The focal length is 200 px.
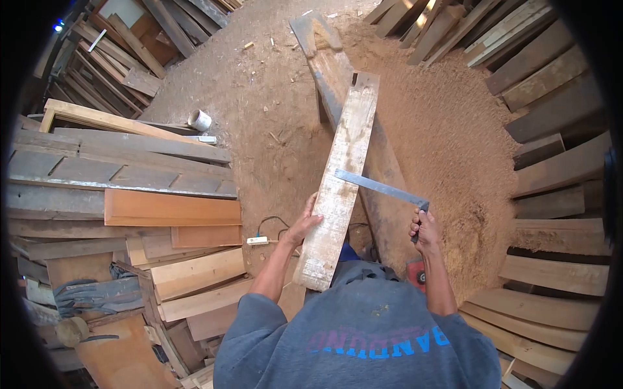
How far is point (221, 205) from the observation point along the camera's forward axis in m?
1.382

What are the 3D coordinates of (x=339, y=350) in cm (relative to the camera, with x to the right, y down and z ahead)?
(3.7, 20.3, 20.7)

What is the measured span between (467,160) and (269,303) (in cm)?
94.6

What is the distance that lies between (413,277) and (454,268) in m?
0.424

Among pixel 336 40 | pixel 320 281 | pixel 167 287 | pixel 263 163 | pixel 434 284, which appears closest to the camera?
pixel 434 284

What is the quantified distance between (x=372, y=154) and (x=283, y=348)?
0.681m

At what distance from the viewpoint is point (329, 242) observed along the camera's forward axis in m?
0.546

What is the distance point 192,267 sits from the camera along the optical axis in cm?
103.8

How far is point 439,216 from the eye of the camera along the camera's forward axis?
827mm

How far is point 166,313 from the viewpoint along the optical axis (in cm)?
73.6

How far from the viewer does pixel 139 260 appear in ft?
2.539

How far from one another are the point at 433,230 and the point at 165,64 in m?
3.842

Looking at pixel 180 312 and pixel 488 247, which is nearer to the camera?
pixel 488 247

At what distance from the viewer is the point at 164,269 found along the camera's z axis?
848 millimetres

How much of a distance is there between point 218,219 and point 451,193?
142.1 cm

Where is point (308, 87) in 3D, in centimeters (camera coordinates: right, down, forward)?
(-2.8, -93.7, 152.3)

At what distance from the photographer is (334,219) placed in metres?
0.561

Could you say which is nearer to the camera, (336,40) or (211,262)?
(336,40)

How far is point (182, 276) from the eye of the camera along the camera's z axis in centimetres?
94.3

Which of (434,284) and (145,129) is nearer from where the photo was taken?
(434,284)

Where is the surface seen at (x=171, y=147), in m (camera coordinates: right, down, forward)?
(-0.934, -0.334, 1.068)

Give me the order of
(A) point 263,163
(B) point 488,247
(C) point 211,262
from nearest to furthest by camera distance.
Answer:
(B) point 488,247
(C) point 211,262
(A) point 263,163

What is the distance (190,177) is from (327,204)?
40.30 inches
